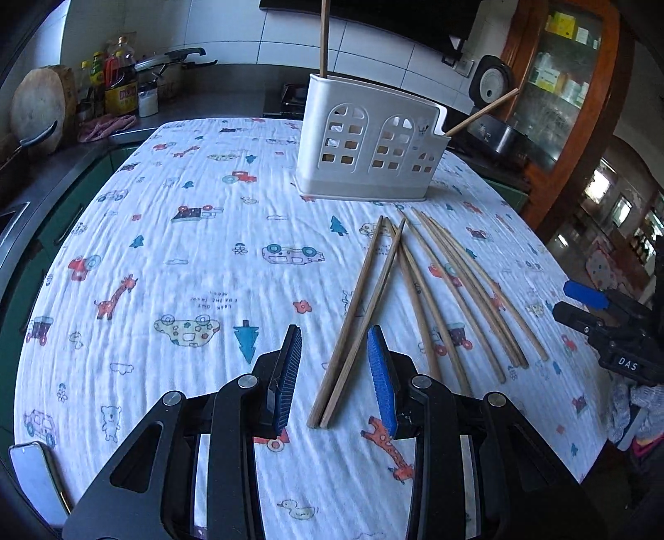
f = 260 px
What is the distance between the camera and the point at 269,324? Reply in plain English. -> Around 17.9 centimeters.
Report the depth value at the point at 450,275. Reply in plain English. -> The point at 450,275 sits about 25.9 centimeters away.
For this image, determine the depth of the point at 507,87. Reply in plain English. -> The camera is 81.5 centimeters from the point at 507,87.
